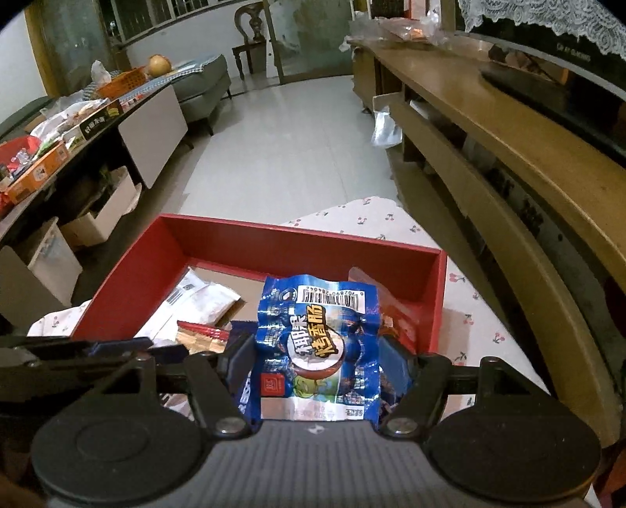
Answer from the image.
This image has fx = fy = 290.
Operator: How far from the camera would you say the point at (406, 39) is, in meters? No need to be exact. Just the number.
Robot: 0.65
Operator: Depth estimate for the point at (345, 236), please. Answer in meters. No need to be exact. Just the number.
Robot: 0.22
Operator: Could you tell me how far apart the point at (406, 39) and the point at (345, 236) really are, in meters? No need to be exact. Just the number.
Robot: 0.85
